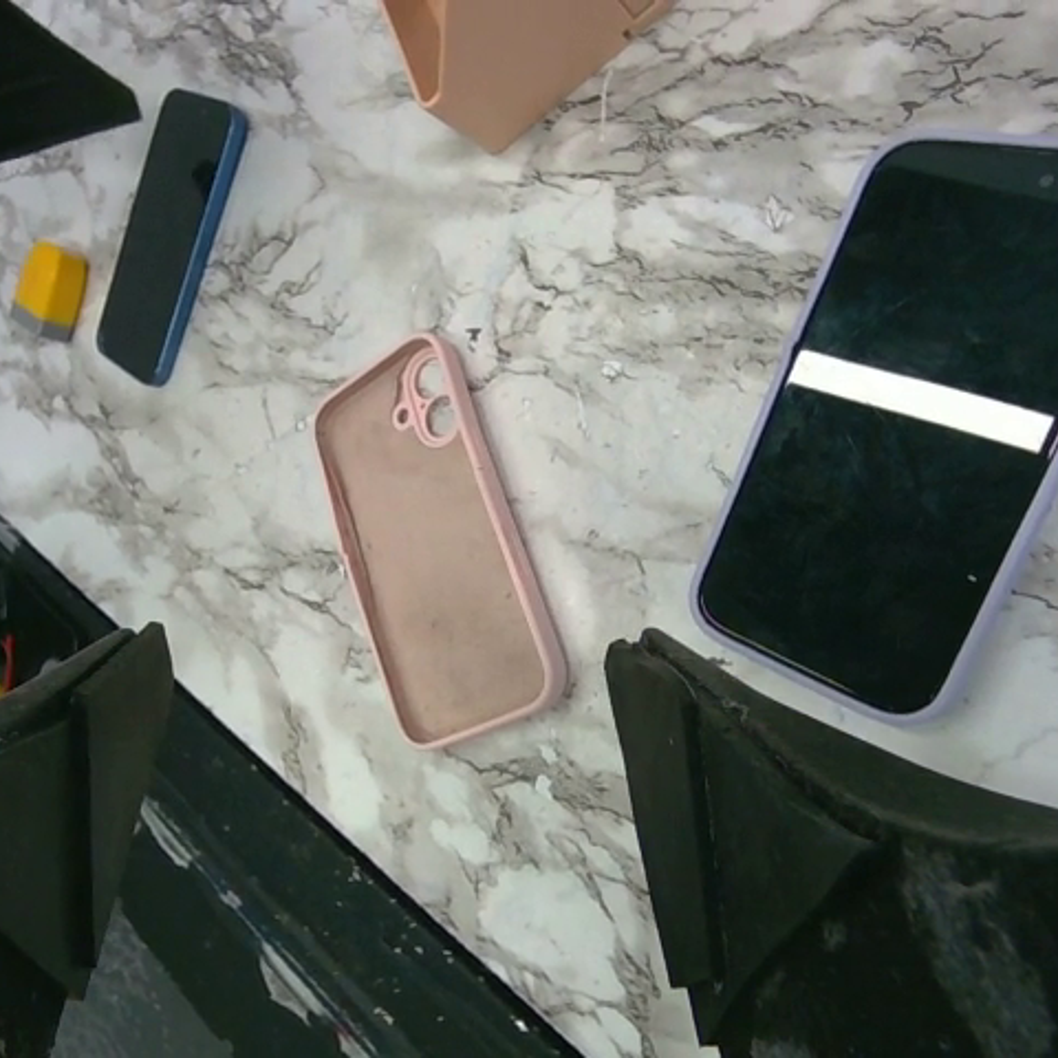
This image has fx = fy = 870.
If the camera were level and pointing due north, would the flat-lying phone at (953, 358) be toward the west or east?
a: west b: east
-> b: east
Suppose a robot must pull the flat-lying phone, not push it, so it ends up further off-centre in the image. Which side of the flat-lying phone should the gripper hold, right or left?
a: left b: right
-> b: right
